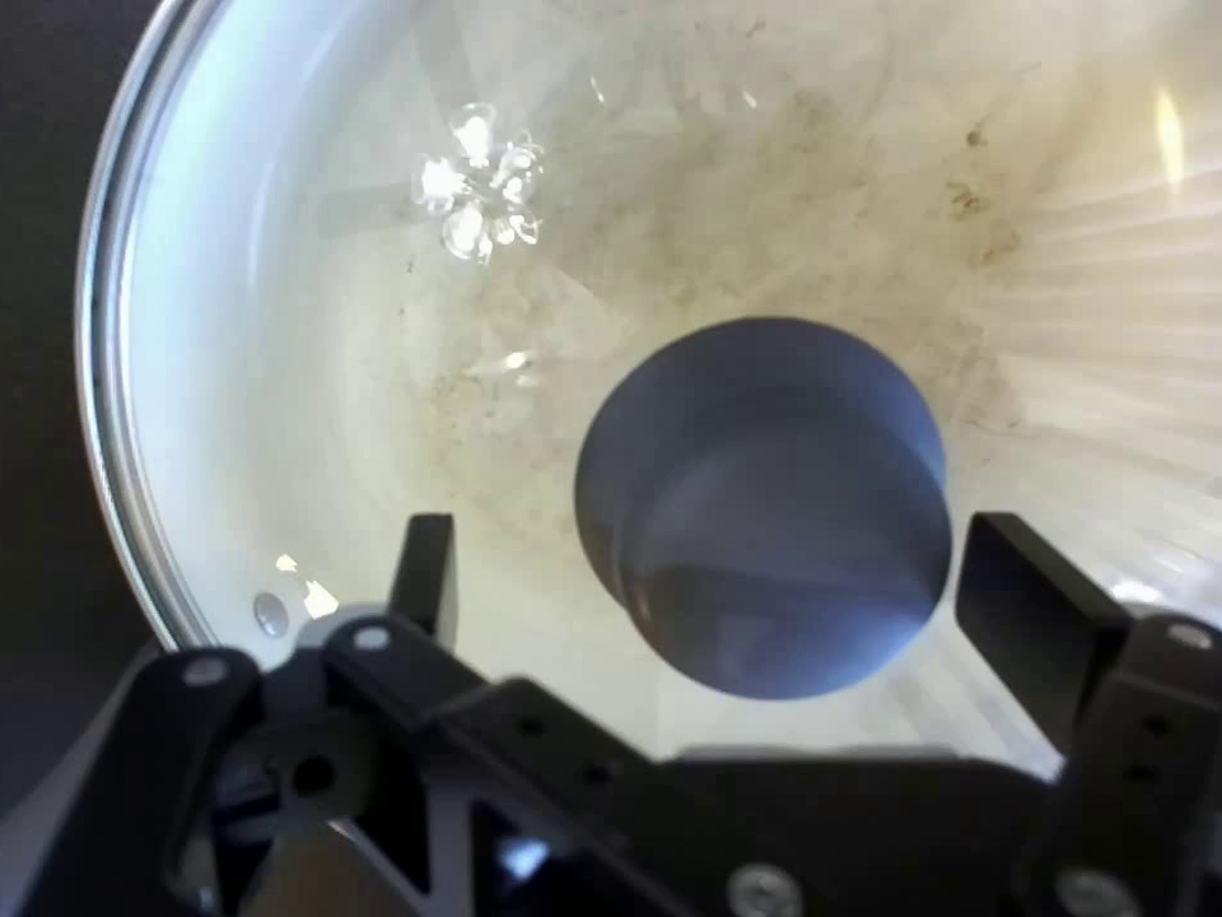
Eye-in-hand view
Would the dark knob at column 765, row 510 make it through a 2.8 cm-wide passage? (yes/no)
No.
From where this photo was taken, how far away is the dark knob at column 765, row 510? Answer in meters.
0.140 m.
